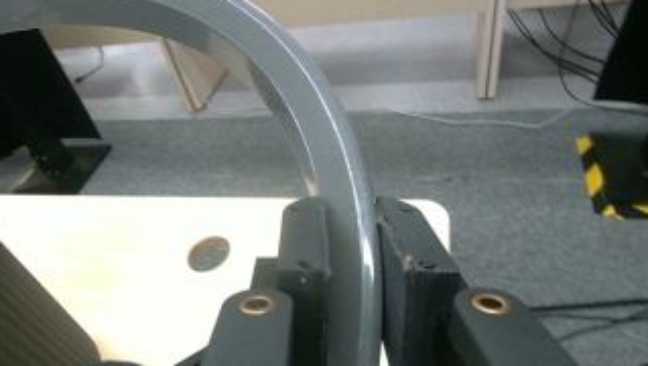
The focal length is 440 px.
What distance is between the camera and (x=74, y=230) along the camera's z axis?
0.537 m

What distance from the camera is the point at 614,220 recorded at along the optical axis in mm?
1184

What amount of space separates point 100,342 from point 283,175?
111.8 cm

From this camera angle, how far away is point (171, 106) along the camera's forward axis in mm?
1980

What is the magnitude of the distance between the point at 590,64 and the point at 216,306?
5.834 feet

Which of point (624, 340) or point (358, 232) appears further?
point (624, 340)

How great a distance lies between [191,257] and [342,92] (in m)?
1.446

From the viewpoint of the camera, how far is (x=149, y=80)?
2215 mm

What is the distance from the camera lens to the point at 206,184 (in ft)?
5.058

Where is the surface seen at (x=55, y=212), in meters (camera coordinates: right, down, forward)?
(-0.357, 0.039, 0.570)

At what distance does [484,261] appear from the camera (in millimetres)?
1151

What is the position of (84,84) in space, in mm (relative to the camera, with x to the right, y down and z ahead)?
(-1271, -522, 2308)

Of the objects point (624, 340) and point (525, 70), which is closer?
point (624, 340)

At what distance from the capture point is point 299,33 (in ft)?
7.600

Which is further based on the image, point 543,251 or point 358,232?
point 543,251

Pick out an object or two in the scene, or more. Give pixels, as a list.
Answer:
- grey ring (324,151)

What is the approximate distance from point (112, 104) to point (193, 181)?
0.851m

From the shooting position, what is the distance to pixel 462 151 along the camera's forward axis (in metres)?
1.464
